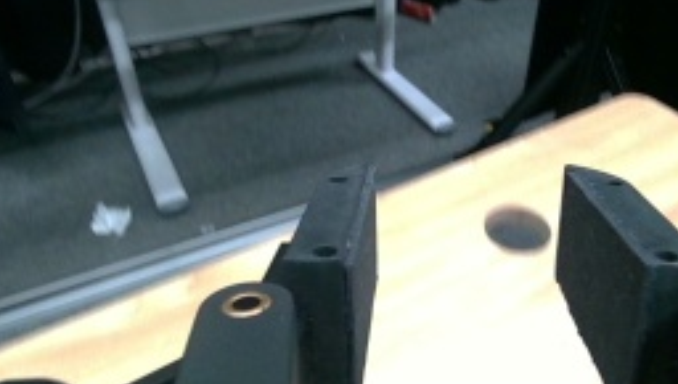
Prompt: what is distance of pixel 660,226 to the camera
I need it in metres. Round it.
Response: Maybe 0.08 metres.

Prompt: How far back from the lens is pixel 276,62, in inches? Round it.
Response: 76 inches.

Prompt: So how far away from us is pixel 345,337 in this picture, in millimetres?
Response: 78 millimetres or so.

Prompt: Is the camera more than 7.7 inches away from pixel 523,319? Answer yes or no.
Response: Yes.

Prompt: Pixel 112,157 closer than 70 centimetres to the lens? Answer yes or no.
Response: No.

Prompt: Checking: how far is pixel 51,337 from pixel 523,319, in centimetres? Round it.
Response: It's about 28 centimetres.

